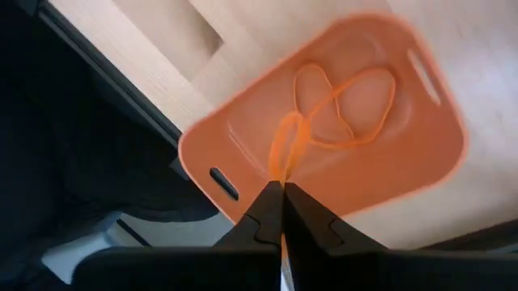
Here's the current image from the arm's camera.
What would a ruler say the orange basket is, lengthwise? Give it in metres. Number only.
0.155
How wide does the hand have to open to take the orange basket? Give it in metres. Number only.
0.111
Could you estimate how far the orange basket is from the camera? Give it in metres. Number only.
0.182
